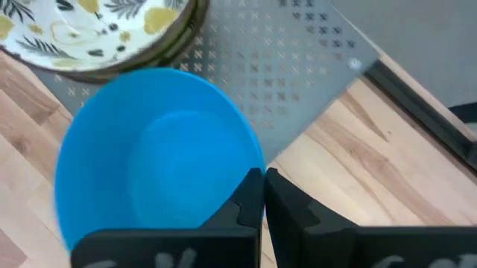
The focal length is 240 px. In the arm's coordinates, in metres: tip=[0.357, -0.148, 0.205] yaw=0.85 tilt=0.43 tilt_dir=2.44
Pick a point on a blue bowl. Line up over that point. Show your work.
Blue bowl: at (159, 153)
Where the gripper would land: (249, 160)
Offset right in the picture: about -0.065 m
Offset up in the picture: about 0.010 m
Picture right, in the arm's axes = (cos(yaw), sin(yaw)) = (cos(0.85), sin(0.85)) = (0.660, 0.751)
Picture up, in the arm's axes = (-sin(yaw), cos(yaw)) = (-0.751, 0.660)
Move = offset right * picture right + offset up * picture up = -0.065 * (0.660, 0.751) + 0.010 * (-0.751, 0.660) = (-0.050, -0.042) m
New position = tip + move = (0.357, -0.148) + (-0.050, -0.042) = (0.307, -0.190) m
Length of the move = sqrt((-0.050)^2 + (-0.042)^2) = 0.065 m
Already lined up (within 0.02 m)? 0.065 >= 0.02, so no
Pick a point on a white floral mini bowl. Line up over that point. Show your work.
White floral mini bowl: at (67, 36)
Where the gripper would land: (249, 160)
Offset right in the picture: about -0.117 m
Offset up in the picture: about 0.081 m
Picture right, in the arm's axes = (cos(yaw), sin(yaw)) = (cos(0.85), sin(0.85)) = (0.660, 0.751)
Picture up, in the arm's axes = (-sin(yaw), cos(yaw)) = (-0.751, 0.660)
Move = offset right * picture right + offset up * picture up = -0.117 * (0.660, 0.751) + 0.081 * (-0.751, 0.660) = (-0.138, -0.034) m
New position = tip + move = (0.357, -0.148) + (-0.138, -0.034) = (0.219, -0.182) m
Length of the move = sqrt((-0.138)^2 + (-0.034)^2) = 0.142 m
Already lined up (within 0.02 m)? 0.142 >= 0.02, so no
